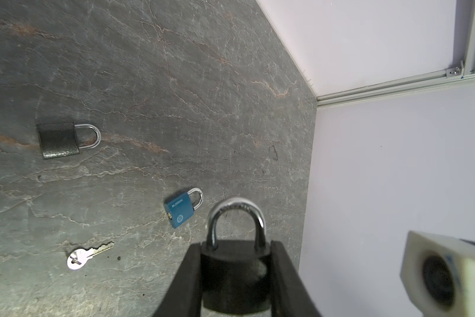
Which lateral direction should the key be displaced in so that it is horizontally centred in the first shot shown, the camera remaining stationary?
right
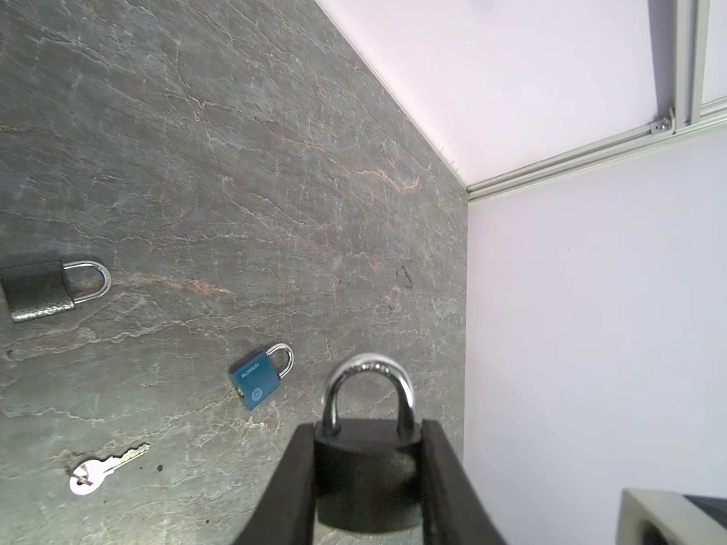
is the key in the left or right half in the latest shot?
left
